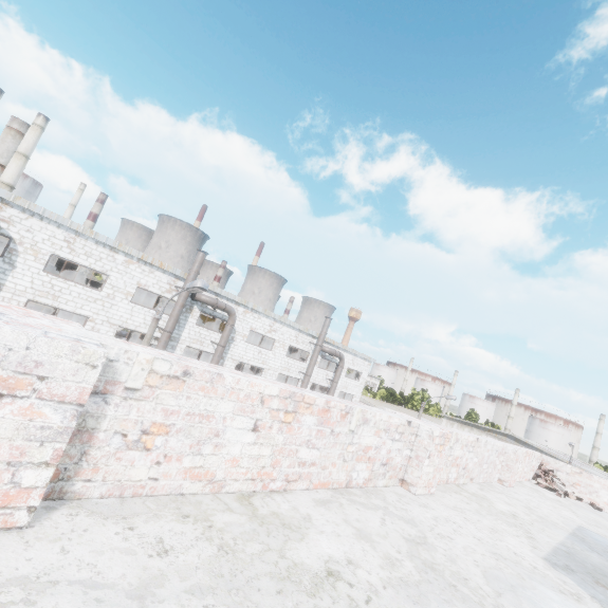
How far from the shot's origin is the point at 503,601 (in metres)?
2.46

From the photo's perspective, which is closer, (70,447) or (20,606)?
(20,606)

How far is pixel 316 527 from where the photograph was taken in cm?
247

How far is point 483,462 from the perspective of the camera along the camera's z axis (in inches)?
257

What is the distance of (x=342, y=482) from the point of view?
3.41m

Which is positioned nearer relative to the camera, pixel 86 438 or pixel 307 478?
pixel 86 438

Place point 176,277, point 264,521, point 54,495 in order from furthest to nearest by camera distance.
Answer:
point 176,277 → point 264,521 → point 54,495

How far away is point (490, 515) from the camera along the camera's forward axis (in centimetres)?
455

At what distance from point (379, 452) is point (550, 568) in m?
1.92

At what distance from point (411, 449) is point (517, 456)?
15.4ft

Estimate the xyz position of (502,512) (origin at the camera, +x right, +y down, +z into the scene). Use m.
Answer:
(2.85, 2.99, 4.98)

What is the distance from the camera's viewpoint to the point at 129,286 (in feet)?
65.1

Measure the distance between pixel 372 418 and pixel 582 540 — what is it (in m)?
4.31

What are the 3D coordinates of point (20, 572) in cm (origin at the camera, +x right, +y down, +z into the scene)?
(-105, 100, 127)

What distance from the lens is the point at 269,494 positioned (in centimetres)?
269

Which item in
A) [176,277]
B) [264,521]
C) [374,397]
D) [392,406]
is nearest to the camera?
[264,521]

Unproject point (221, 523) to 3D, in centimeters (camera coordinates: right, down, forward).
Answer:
(-50, 132, 206)

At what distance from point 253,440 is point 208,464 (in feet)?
1.18

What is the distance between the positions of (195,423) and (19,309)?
1.17 metres

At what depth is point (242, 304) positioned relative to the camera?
25.1 metres

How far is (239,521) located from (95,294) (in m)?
20.1

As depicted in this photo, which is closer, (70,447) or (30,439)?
(30,439)

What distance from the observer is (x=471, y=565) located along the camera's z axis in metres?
2.83
